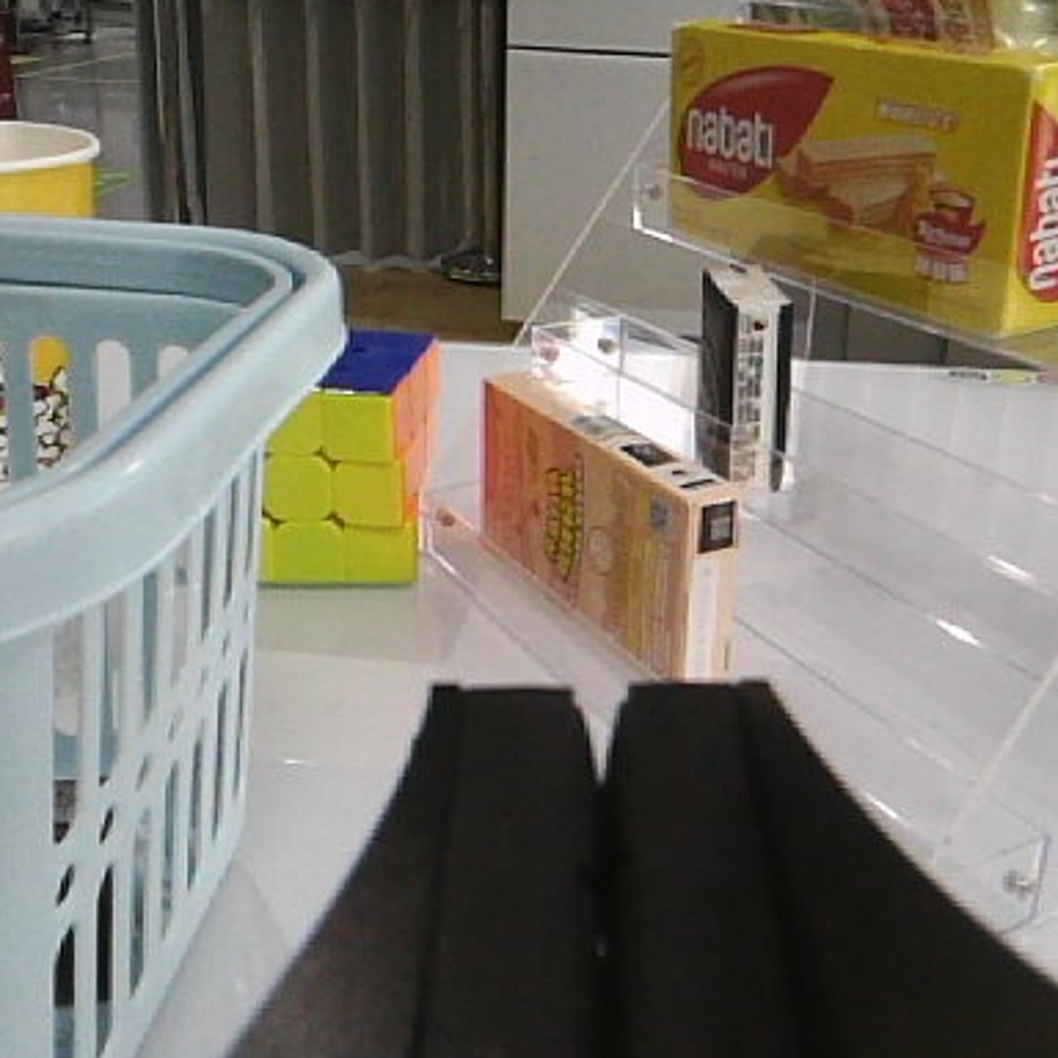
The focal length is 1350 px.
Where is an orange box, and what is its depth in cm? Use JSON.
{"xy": [910, 174], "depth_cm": 48.0}
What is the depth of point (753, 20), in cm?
60.2
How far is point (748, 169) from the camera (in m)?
0.556
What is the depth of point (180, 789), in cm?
33.8
